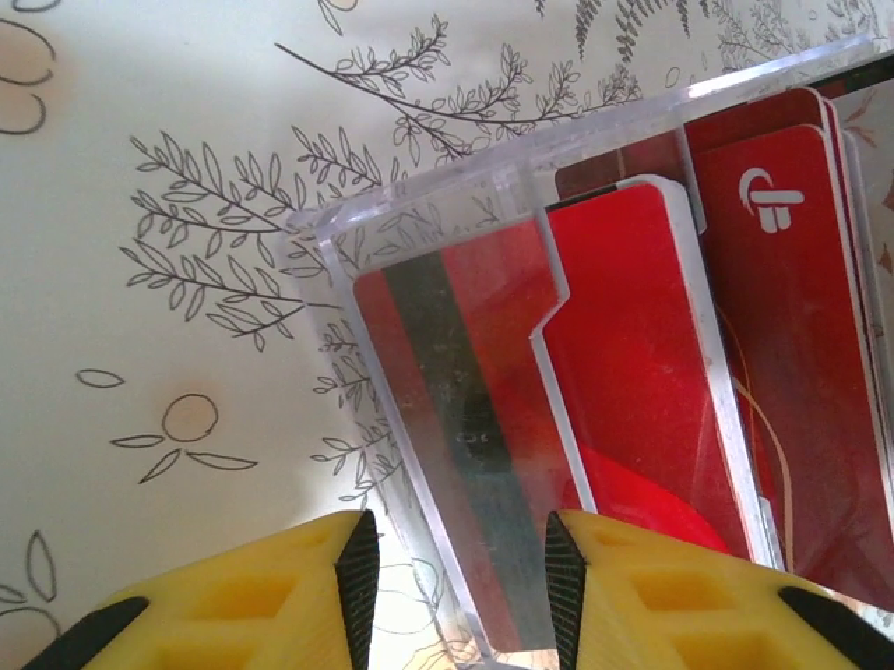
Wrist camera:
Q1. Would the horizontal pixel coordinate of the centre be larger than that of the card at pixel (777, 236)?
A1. No

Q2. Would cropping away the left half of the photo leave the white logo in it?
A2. Yes

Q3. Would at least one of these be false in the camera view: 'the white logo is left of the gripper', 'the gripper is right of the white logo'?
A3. Yes

